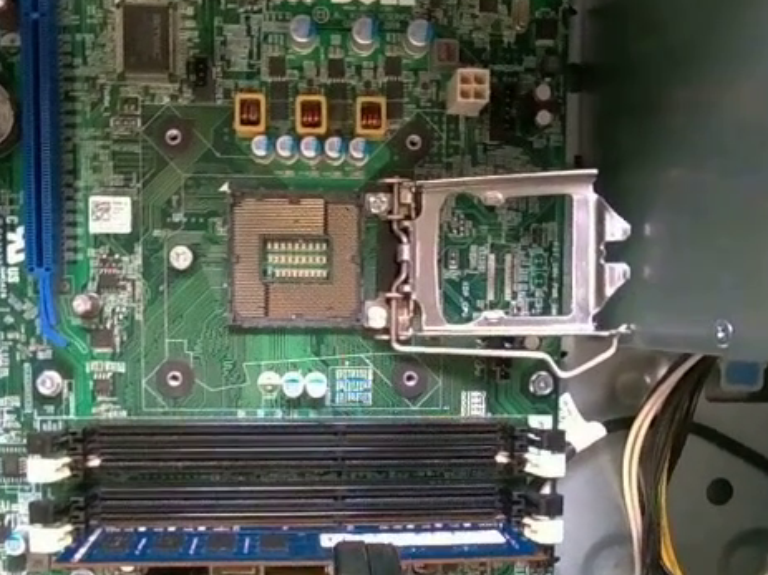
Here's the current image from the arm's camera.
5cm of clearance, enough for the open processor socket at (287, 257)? Yes.
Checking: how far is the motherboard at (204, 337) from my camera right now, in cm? 21cm.
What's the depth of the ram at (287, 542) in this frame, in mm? 190mm.
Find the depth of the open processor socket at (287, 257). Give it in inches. 8in.
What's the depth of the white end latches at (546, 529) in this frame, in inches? 8in.
